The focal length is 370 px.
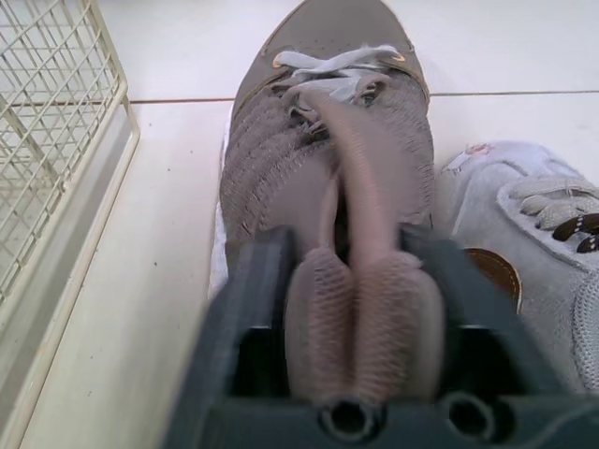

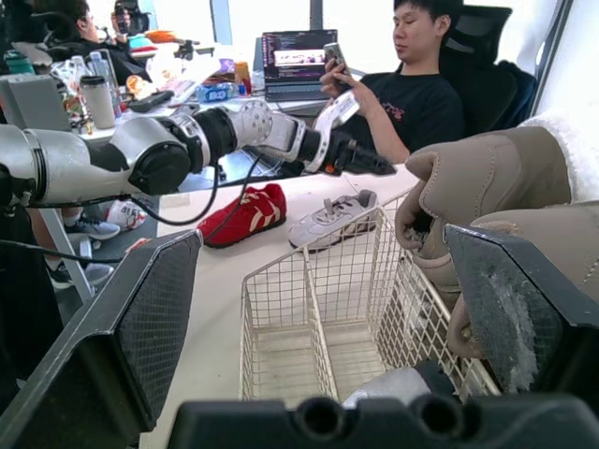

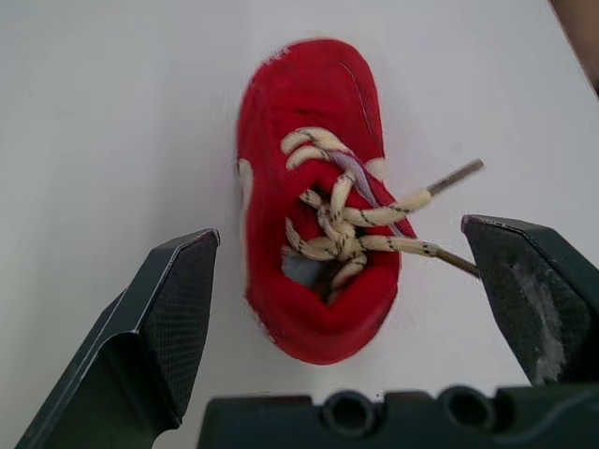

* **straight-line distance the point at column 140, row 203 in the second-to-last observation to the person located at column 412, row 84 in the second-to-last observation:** 93.0 cm
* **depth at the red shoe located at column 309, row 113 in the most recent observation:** 14.7 cm
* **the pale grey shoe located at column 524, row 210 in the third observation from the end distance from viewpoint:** 12.9 cm
